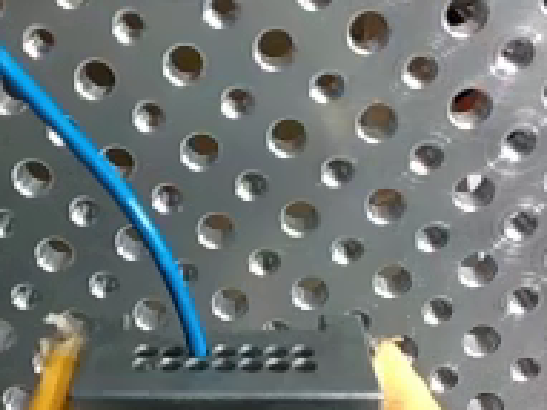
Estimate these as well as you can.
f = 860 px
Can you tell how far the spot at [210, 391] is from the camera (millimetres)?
Depth: 117 millimetres.

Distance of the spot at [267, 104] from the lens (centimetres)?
That's 19.4 centimetres.

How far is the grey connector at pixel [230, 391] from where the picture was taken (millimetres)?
About 117 millimetres from the camera.

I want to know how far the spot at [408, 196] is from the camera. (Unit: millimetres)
Looks like 203 millimetres.

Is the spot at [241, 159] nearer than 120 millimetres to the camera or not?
No

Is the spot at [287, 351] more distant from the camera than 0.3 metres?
No

